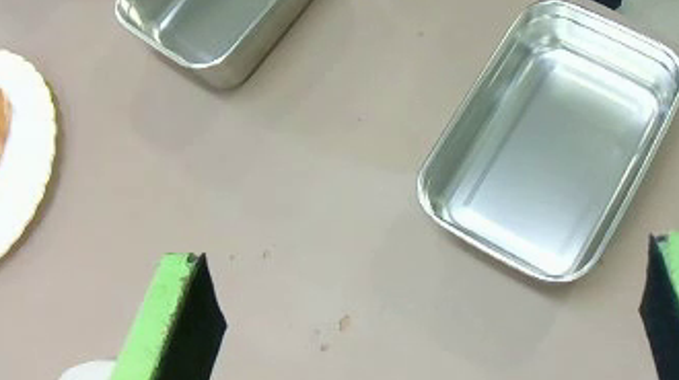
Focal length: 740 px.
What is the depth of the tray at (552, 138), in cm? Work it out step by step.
Real span ≈ 18.3 cm
Edge pixels: (487, 253), (618, 24)
Span in the image = √((618 − 487)² + (253 − 24)²) = 264 px
Distance from the camera = focal length × real span ÷ span in the image = 740 × 18.3 ÷ 264 = 51.3 cm
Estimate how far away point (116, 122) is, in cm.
58.9
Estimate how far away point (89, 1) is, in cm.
64.9
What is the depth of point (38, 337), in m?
0.517
